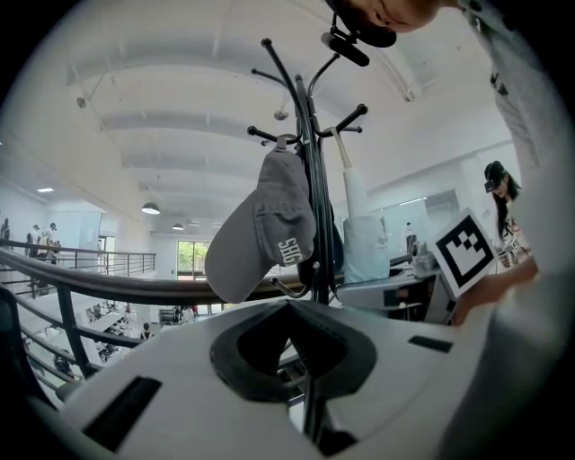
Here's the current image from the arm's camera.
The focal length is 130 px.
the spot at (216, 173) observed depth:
3.82m
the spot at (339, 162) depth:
2.81m
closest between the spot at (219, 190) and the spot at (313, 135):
the spot at (313, 135)
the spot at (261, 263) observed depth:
0.17m
